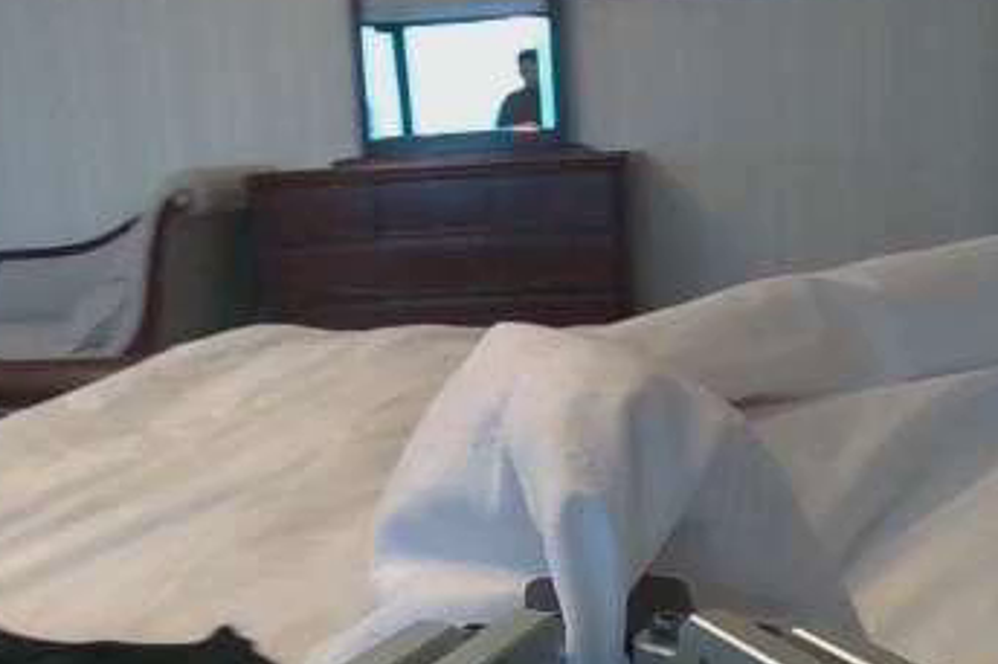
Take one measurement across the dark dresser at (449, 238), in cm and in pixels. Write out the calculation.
Real size ≈ 113.0 cm
Edge pixels: (254, 242), (625, 236)
Size in pixels = √((625 - 254)² + (242 - 236)²) = 371 px
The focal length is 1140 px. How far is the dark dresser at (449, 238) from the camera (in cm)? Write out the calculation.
Distance from the camera = focal length · real size / size in pixels = 1140 · 113.0 / 371 = 347.2 cm
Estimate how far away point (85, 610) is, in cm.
78.1
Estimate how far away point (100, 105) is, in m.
3.972
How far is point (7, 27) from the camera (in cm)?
397.3
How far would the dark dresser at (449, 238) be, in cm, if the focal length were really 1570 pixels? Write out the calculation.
Distance from the camera = focal length · real size / size in pixels = 1570 · 113.0 / 371 = 478.2 cm
